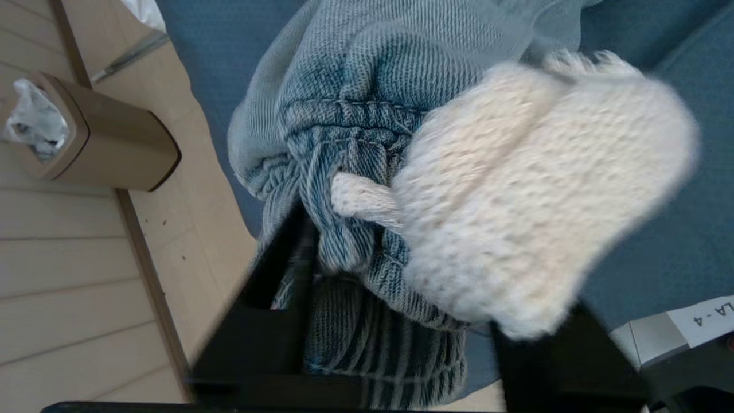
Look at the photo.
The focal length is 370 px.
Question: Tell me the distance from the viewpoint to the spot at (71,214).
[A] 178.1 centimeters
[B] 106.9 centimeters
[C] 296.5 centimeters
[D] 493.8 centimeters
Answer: B

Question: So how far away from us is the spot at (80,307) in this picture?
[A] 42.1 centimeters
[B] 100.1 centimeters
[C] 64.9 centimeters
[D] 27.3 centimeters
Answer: B

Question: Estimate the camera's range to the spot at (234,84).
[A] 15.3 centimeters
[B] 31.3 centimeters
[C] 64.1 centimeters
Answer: B

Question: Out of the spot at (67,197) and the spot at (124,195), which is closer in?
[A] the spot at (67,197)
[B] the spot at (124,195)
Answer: A

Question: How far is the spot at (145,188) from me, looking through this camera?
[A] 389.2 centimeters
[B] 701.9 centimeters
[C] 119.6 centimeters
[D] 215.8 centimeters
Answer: C

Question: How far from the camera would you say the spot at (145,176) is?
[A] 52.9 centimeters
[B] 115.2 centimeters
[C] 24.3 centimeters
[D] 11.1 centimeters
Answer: B

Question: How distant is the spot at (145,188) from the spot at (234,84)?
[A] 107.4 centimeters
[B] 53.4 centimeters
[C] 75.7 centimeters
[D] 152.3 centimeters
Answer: A

